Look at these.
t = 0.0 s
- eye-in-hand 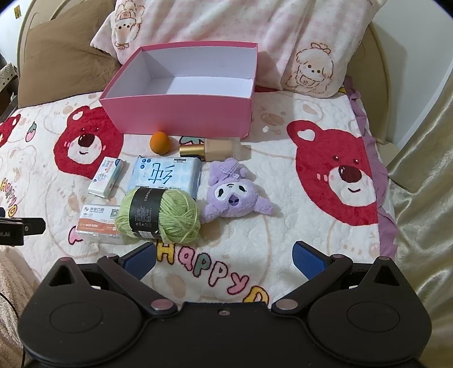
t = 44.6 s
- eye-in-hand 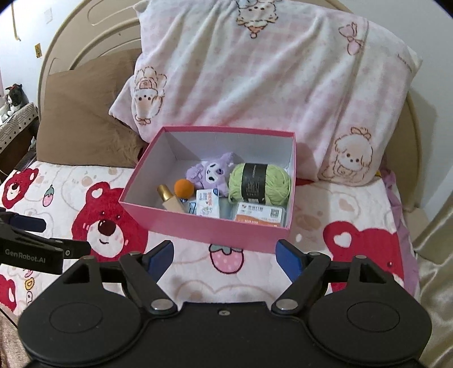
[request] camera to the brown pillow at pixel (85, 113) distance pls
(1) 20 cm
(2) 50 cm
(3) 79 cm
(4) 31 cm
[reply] (2)
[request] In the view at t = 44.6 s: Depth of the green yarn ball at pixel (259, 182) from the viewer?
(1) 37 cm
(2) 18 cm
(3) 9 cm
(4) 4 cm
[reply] (1)
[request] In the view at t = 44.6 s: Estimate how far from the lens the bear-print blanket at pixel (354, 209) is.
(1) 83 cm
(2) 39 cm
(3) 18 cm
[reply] (2)
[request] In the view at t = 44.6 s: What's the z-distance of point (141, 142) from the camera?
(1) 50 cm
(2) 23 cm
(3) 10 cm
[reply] (1)
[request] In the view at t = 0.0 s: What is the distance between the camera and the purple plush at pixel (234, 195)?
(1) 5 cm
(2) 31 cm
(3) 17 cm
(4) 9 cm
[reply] (2)
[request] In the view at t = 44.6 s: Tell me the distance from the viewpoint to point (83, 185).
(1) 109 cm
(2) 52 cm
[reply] (2)
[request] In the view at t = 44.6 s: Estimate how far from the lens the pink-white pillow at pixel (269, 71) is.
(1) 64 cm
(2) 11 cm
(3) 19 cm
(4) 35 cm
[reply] (4)
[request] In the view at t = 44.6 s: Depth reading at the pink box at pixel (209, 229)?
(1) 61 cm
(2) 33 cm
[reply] (2)
